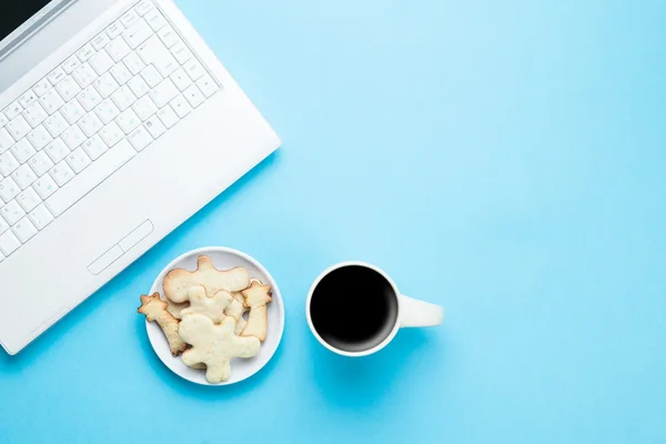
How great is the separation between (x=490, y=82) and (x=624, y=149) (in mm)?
205

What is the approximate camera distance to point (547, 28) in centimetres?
89

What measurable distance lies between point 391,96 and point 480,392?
1.35 feet

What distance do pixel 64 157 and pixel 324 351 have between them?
0.40m

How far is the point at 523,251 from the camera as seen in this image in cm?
88

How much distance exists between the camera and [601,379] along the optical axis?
878mm

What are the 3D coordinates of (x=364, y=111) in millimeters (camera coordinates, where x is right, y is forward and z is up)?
(42, 879, 148)

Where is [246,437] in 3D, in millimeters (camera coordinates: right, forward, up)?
(-112, 853, -280)

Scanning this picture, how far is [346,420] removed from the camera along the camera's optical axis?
858 millimetres

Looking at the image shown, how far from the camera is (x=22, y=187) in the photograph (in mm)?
791

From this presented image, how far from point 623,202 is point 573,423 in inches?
12.0

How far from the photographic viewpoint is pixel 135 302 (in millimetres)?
848

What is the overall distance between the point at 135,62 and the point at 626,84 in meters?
0.65

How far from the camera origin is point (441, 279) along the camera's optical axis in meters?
0.87

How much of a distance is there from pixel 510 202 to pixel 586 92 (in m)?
0.18

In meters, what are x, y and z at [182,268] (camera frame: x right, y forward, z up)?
(-0.19, 0.83, -0.06)

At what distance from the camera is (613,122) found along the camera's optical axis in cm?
89

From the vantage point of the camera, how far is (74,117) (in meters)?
0.80
